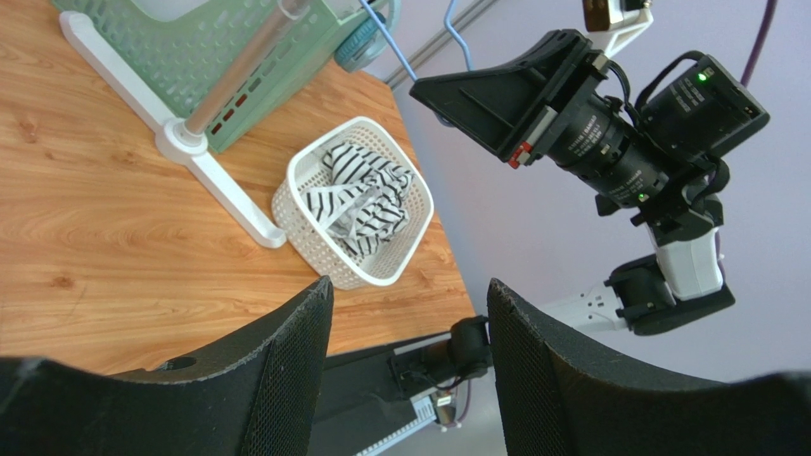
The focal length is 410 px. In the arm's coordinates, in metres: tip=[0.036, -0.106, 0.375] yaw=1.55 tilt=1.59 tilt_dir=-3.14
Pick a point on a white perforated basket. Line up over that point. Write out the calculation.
White perforated basket: at (362, 274)
Where the gripper would land: (81, 454)
Error right in the image ≈ 0.209 m
Error up in the image ≈ 0.254 m
Image right, in the arm's axes = (cos(yaw), sin(yaw)) = (cos(1.55), sin(1.55)) = (0.021, 1.000)
Image up, in the arm's axes = (-sin(yaw), cos(yaw)) = (-1.000, 0.021)
Move = error right * image right + error up * image up = 0.209 * (0.021, 1.000) + 0.254 * (-1.000, 0.021) = (-0.250, 0.214) m
Goal = tip + move = (0.036, -0.106) + (-0.250, 0.214) = (-0.214, 0.108) m
Length of the move = sqrt((-0.250)^2 + 0.214^2) = 0.329 m
Already lined up (within 0.02 m)? 0.329 >= 0.02, so no
